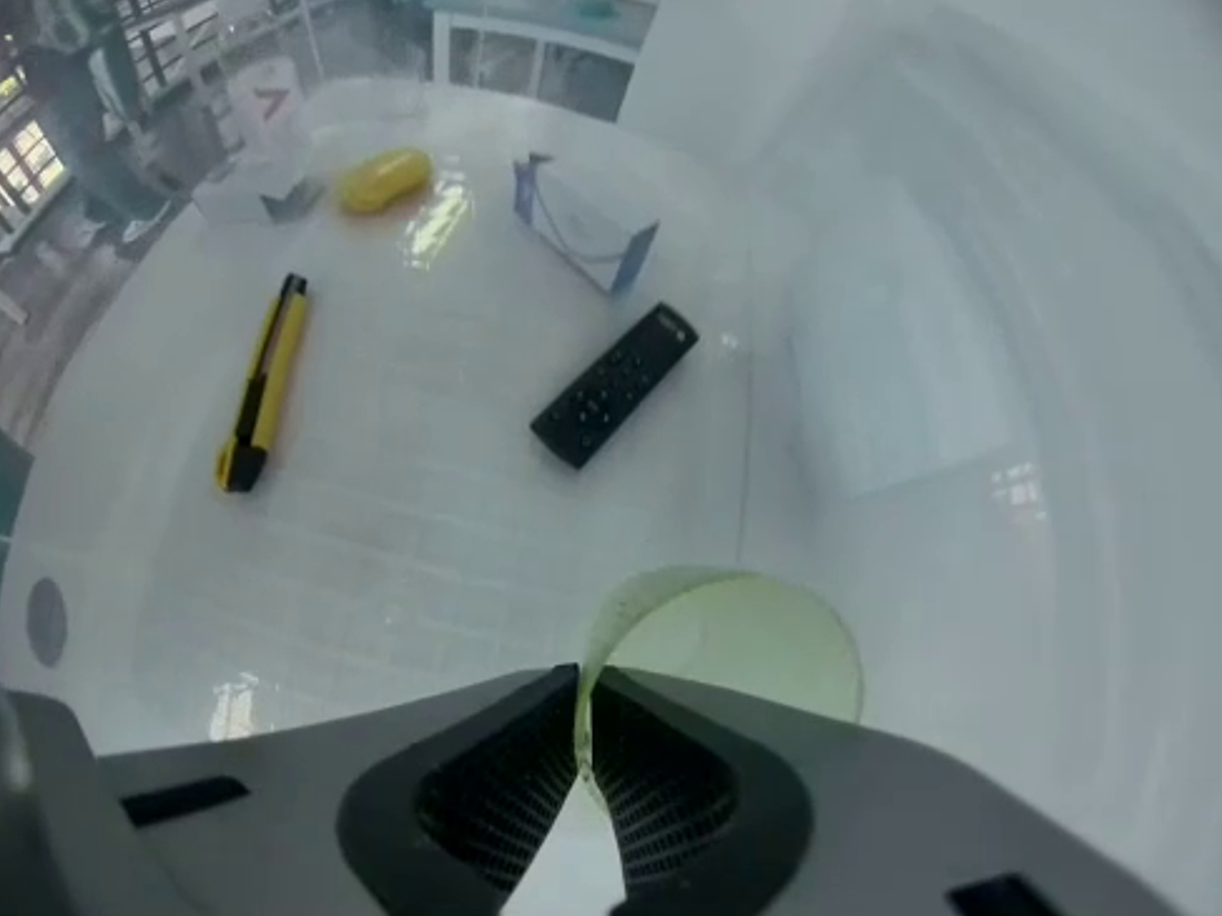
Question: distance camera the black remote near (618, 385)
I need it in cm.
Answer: about 26.5 cm

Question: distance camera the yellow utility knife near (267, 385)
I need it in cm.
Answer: about 22.0 cm

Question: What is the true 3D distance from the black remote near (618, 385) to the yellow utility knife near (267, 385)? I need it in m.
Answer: about 0.255 m

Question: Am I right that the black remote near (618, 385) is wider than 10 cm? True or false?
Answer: false

